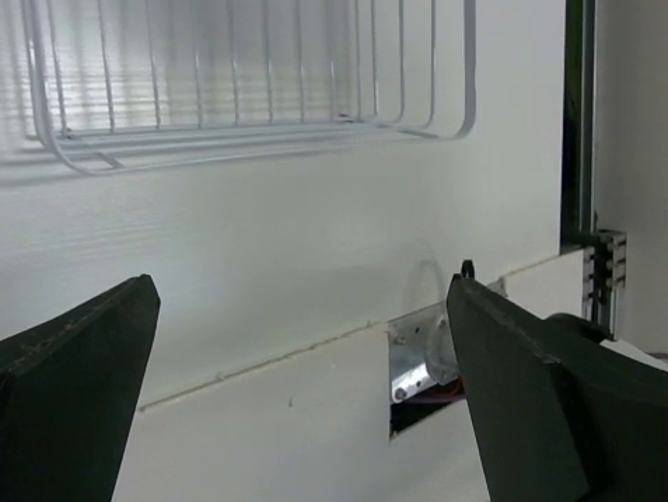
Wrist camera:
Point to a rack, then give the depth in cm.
column 235, row 37, 40.4 centimeters
